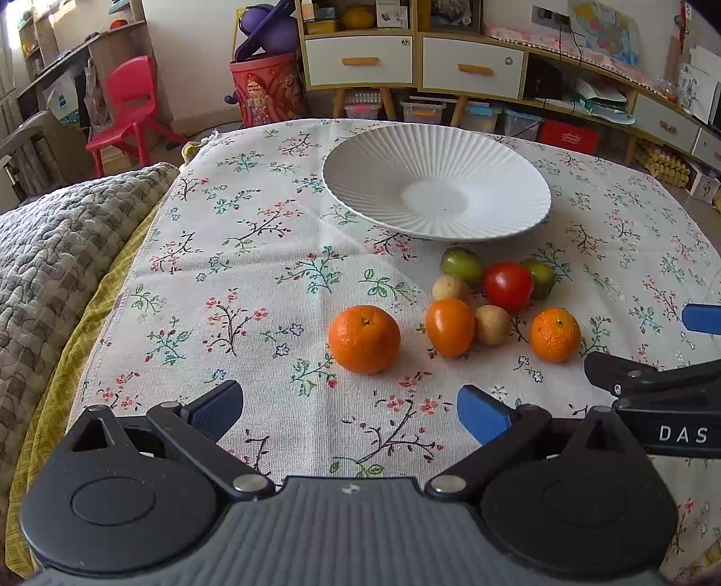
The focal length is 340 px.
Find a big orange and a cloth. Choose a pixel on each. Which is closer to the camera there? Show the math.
Big orange: pixel (364, 339), depth ≈ 18.4 cm
Cloth: pixel (253, 280), depth ≈ 25.8 cm
Compare the depths: 18.4 < 25.8
Closer: big orange
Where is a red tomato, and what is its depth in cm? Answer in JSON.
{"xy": [508, 286], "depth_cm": 21.0}
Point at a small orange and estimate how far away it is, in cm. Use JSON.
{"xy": [554, 335], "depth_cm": 18.5}
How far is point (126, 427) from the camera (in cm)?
7.7
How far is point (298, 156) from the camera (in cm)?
38.2
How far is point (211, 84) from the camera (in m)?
1.203
